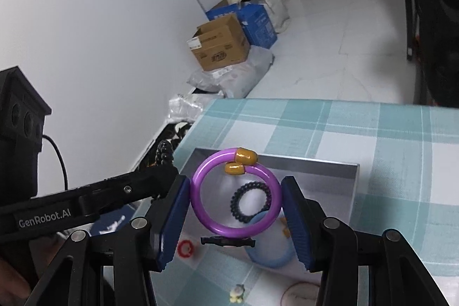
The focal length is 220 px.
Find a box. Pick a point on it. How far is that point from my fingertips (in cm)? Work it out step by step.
Where the fingertips would meet: at (237, 184), depth ≈ 12.9 cm
Box: at (219, 44), depth ≈ 103.4 cm
Ahead = object depth - fingertip depth = 103.4 - 12.9 = 90.5 cm
Right of the fingertips ≈ -8.1 cm
Down from the fingertips ≈ -43.7 cm
Total distance = √(ahead² + right² + down²) = √(90.5² + (-8.1)² + (-43.7)²) = 100.8 cm
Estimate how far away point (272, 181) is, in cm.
11.5
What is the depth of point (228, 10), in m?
1.13
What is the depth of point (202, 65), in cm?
115.2
